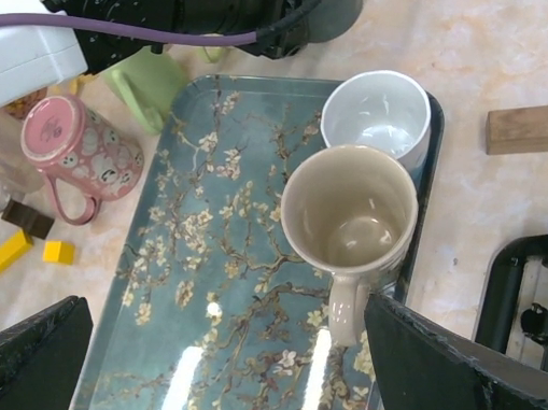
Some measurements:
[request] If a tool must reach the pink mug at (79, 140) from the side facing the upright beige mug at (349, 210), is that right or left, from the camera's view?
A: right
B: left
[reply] A: right
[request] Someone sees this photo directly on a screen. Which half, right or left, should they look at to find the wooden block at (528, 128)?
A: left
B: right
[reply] B: right
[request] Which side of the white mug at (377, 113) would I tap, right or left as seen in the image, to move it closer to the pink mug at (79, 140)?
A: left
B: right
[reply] B: right
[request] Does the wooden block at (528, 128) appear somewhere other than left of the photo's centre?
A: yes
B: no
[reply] A: yes
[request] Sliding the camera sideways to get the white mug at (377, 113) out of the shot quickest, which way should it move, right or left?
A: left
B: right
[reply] A: left
